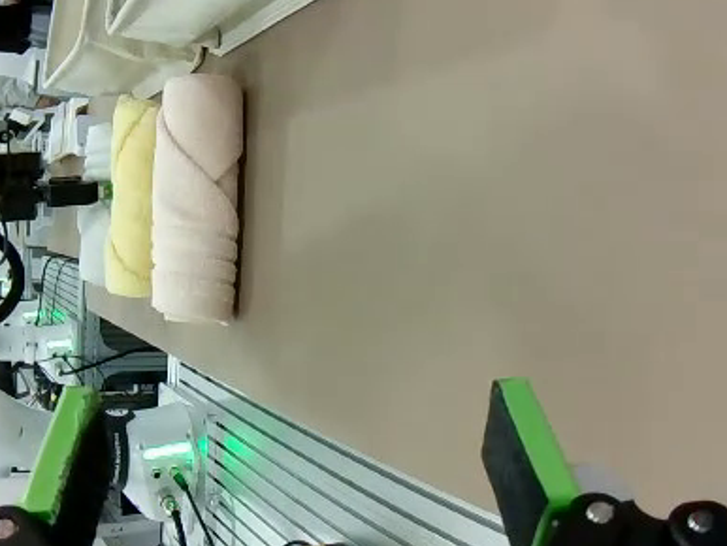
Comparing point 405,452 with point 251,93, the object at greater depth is point 251,93.
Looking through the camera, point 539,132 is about 31.1 cm away.
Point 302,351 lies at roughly 49.2 cm from the camera.
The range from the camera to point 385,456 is 40.5 cm.
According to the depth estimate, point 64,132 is 240.3 cm from the camera.
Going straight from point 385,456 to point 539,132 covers 21.2 cm.
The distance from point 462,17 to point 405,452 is 24.8 cm.
